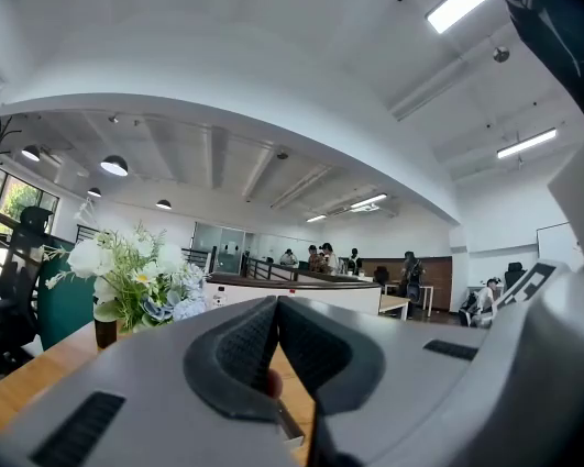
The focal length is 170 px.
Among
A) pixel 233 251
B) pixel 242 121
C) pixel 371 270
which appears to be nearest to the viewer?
pixel 242 121

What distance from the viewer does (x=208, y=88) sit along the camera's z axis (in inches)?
35.65

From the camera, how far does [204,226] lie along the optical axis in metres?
5.84

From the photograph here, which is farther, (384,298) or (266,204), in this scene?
(266,204)

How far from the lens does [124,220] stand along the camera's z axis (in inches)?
176.99

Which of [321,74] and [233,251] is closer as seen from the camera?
[321,74]

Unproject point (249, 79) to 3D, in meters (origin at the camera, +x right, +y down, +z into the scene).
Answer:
(-0.344, -1.344, 1.066)

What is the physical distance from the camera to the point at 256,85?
1093mm

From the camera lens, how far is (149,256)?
145mm

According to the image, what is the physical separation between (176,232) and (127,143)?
3576mm

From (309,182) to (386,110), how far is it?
2.74 m

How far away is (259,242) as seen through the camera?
6.24 metres

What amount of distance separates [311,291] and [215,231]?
19.267 ft

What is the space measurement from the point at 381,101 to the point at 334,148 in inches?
66.02

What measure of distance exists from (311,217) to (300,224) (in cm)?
75.8

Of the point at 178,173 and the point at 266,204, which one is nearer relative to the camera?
the point at 178,173

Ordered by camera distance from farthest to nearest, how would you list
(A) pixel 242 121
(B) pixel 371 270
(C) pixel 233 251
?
1. (C) pixel 233 251
2. (B) pixel 371 270
3. (A) pixel 242 121

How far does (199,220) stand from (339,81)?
5939mm

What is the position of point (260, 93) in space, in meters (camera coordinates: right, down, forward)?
(-0.243, -1.169, 1.095)

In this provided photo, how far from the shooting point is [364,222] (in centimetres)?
563.7

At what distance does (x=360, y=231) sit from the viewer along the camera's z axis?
569.3 cm

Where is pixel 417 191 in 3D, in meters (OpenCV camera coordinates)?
(1.714, -0.528, 1.961)

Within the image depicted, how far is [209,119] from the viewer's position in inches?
40.01
